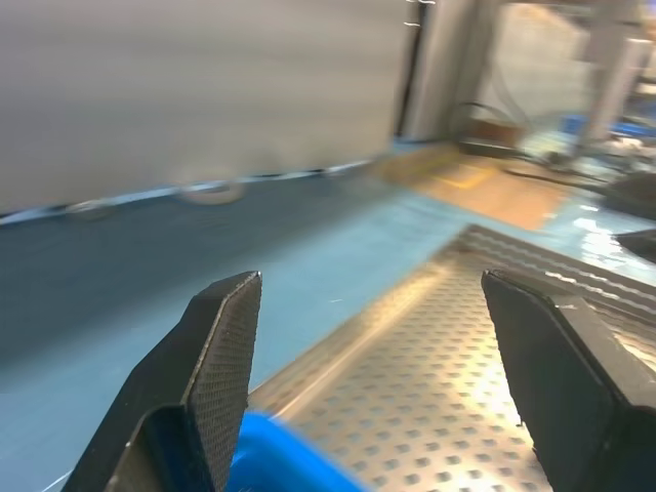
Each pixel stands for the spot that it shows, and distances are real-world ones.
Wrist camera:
(1) Can you estimate how far the spot at (317, 179) is from the spot at (333, 397)?
Solution: 0.49 meters
(2) how far apart the spot at (214, 424) and the spot at (630, 41)
Solution: 1.17 meters
(3) What distance is there between the spot at (424, 249) and the spot at (99, 206)?
Solution: 0.41 meters
